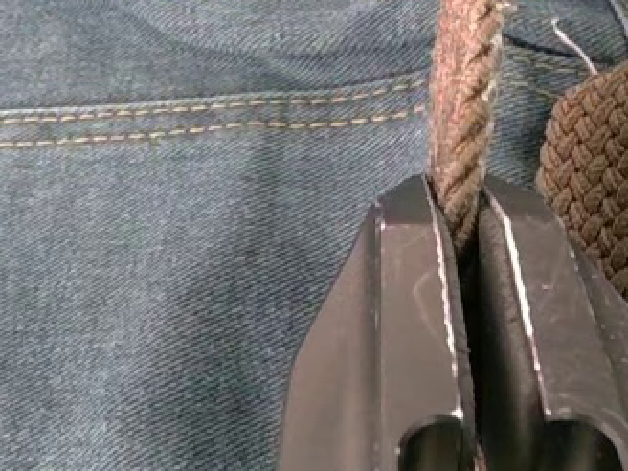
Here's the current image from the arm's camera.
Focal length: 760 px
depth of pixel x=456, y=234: 8.0 centimeters.
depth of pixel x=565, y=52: 14.5 centimeters.
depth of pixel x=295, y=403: 6.7 centimeters.
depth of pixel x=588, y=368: 6.3 centimeters.
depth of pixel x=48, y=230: 16.6 centimeters.
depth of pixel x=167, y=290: 15.3 centimeters.
